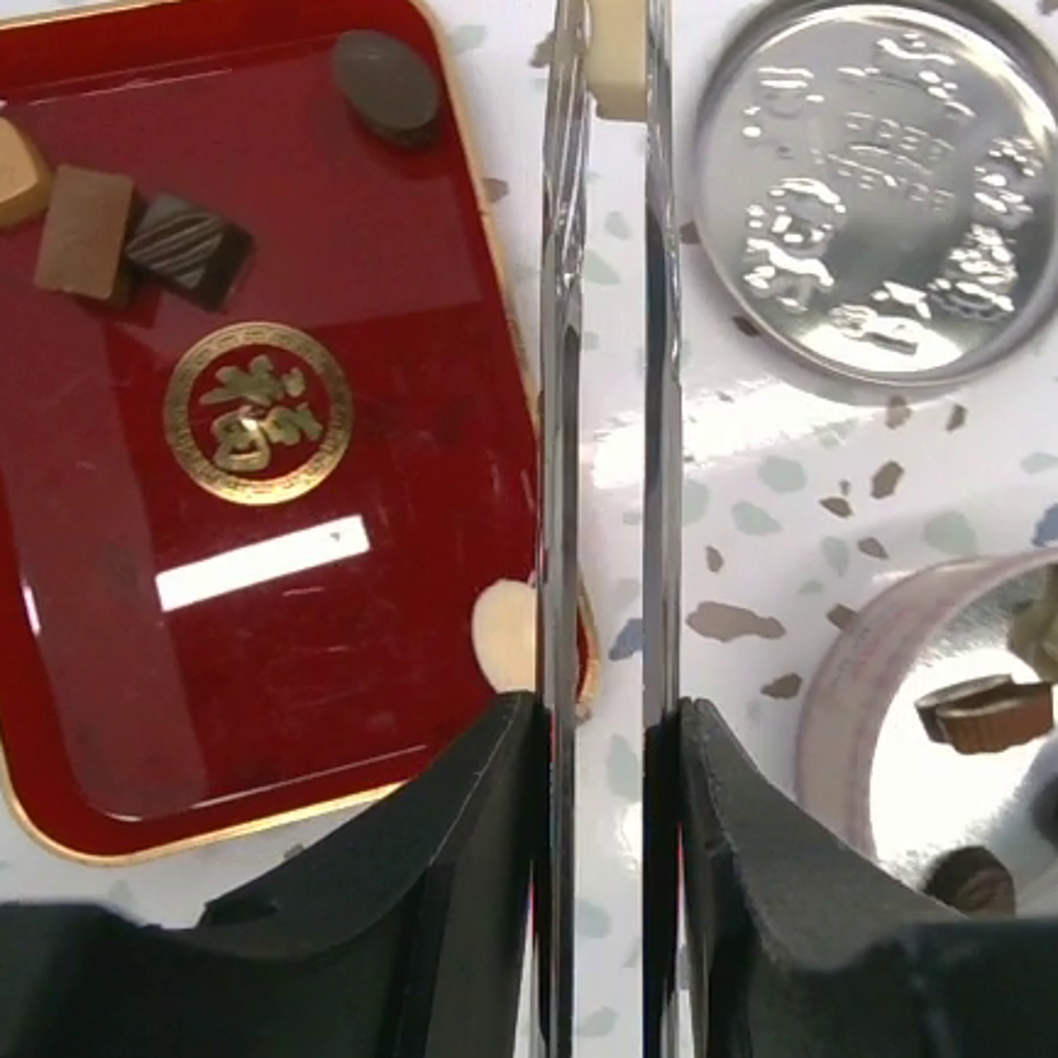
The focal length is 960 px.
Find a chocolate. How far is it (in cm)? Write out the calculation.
Location: (389, 84)
Edges: (340, 38), (435, 133)
Apparent span = √((435 - 340)² + (133 - 38)²) = 134 px
Physical span ≈ 3.9 cm
Depth = focal length · physical span / apparent span = 960 · 3.9 / 134 = 27.9 cm
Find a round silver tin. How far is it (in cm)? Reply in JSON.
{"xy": [900, 162], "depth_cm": 31.6}
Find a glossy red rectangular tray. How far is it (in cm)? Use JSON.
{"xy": [216, 614], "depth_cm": 28.4}
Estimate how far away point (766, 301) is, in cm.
30.8
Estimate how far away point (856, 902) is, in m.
0.07
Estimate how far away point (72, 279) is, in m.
0.27
